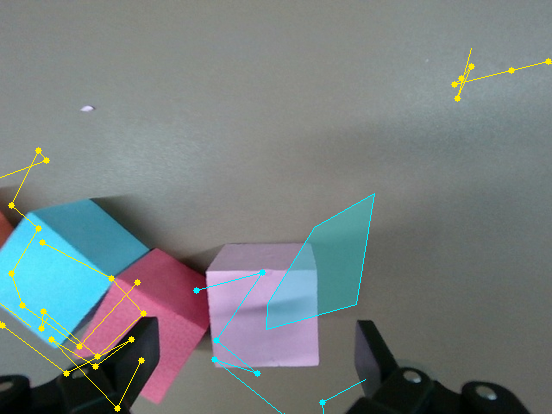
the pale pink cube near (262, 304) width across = 0.06 metres
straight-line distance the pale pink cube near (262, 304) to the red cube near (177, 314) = 0.05 metres
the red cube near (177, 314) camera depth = 0.19 metres
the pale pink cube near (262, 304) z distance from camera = 0.19 metres
